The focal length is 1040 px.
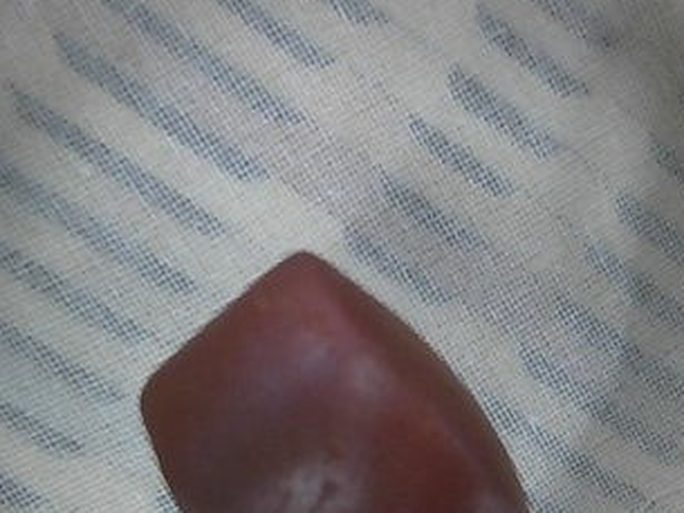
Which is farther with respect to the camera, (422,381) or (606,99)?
(606,99)

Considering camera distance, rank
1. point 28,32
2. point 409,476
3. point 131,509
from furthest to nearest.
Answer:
point 131,509 > point 28,32 > point 409,476

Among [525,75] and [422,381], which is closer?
[422,381]

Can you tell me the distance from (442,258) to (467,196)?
15mm

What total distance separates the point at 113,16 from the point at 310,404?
101 mm

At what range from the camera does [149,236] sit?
0.705 feet

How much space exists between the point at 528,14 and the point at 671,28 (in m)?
0.03

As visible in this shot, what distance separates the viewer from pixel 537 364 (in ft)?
0.78

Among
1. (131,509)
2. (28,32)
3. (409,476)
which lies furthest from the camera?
(131,509)

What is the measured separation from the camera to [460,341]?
23.2cm

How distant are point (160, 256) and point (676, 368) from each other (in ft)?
0.40

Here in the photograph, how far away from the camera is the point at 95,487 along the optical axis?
219mm

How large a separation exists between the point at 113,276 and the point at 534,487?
107mm

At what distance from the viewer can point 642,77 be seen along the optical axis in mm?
231

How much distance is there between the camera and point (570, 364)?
23.7cm

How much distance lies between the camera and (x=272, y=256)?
22.1cm

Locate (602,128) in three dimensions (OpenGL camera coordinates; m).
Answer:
(0.057, 0.028, -0.232)

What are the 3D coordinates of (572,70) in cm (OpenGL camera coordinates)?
(5.0, 4.0, -22.9)

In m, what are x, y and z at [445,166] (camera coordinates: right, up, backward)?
(0.022, 0.019, -0.227)

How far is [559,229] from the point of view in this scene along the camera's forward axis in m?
0.23

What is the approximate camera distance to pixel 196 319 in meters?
0.22

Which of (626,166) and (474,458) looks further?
(626,166)
